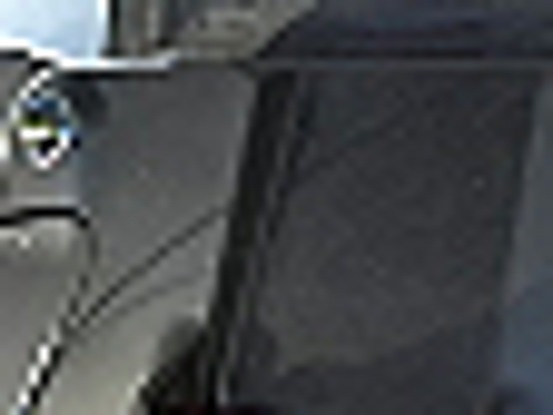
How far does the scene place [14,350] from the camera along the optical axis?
0.642 meters

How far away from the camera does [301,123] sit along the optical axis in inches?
23.88

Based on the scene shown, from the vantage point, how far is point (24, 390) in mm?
630

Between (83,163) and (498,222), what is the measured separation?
1.009ft

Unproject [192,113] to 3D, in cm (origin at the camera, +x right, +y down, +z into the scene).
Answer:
(-5.9, -6.6, 60.7)

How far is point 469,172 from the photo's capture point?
53.6cm

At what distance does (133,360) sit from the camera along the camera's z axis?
58.5 centimetres

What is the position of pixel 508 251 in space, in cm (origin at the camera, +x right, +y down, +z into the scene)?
(13.7, 2.6, 50.7)

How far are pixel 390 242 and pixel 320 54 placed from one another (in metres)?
0.356

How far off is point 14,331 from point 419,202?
31.8cm

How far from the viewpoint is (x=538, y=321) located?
18.09 inches

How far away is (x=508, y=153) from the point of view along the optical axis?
52.7cm

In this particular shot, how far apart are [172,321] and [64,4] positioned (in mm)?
413

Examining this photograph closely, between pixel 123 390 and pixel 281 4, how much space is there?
1.506 feet

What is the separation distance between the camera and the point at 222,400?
56.5 centimetres

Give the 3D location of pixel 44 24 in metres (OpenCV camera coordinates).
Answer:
(-0.223, -0.176, 0.834)

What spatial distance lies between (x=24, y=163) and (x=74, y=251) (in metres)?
0.093

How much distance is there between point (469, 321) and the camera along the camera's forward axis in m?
0.508
